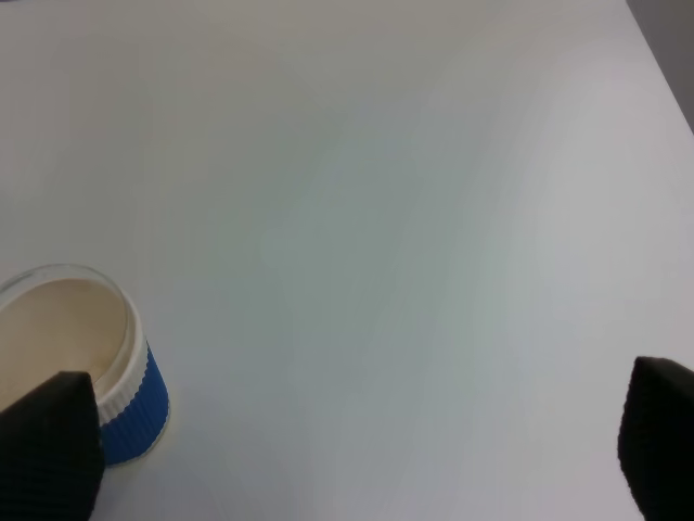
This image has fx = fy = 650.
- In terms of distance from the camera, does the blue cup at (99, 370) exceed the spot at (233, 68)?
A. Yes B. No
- B
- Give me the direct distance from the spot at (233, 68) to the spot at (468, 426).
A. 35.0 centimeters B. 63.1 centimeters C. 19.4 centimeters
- A
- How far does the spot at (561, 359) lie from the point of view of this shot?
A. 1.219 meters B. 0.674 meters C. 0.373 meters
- C
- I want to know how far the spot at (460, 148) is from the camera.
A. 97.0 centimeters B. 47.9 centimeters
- B
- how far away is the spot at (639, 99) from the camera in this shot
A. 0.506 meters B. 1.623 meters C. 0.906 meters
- A
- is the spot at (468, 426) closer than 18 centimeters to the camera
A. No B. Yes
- A
